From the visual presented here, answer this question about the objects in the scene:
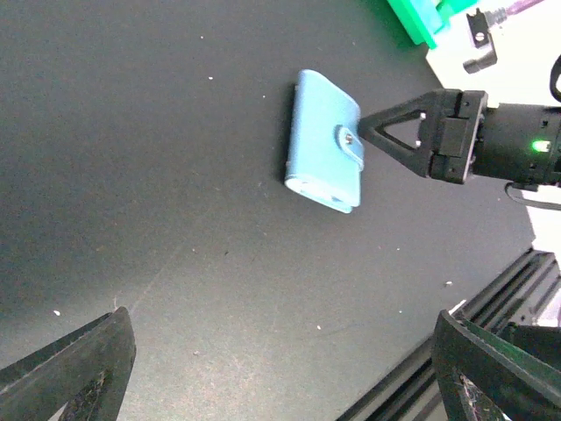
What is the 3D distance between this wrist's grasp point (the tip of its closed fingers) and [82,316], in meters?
0.127

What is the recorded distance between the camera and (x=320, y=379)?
0.832 feet

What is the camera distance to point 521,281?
52.1cm

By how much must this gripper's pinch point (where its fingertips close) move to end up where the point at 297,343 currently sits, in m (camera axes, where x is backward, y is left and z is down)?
(-0.152, -0.011, 0.060)

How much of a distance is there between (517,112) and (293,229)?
0.594 ft

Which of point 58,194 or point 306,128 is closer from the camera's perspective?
point 58,194

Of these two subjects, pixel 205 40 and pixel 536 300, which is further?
pixel 536 300

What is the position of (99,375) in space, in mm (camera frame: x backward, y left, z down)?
(-80, 43, 38)

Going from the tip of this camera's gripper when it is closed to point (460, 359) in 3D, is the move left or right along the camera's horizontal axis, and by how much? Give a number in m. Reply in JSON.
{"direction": "right", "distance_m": 0.042}

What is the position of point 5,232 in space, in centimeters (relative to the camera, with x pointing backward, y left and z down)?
(-15.9, 12.9, 0.9)

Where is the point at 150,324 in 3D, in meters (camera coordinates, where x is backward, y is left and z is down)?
(-0.190, 0.073, 0.061)

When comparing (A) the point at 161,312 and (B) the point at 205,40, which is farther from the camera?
(B) the point at 205,40

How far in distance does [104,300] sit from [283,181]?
148mm

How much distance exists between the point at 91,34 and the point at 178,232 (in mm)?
127

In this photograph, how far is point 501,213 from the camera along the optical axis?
20.56 inches

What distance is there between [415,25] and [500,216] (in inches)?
11.90

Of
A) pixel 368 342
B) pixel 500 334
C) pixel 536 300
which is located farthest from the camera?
pixel 536 300

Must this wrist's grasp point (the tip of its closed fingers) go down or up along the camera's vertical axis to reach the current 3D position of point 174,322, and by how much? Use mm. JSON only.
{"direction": "down", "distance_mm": 30}

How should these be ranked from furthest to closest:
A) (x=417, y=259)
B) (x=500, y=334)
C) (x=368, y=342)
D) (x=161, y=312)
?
(x=500, y=334) > (x=417, y=259) > (x=368, y=342) > (x=161, y=312)

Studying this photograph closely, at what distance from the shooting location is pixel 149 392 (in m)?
0.183

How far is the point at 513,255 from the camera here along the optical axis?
521 mm

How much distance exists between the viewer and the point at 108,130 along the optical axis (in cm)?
19.6

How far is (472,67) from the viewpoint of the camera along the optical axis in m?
0.264

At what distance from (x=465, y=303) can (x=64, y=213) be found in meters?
0.414

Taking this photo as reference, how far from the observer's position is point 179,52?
234 mm

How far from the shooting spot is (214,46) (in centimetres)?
25.4

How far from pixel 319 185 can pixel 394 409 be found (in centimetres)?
20.6
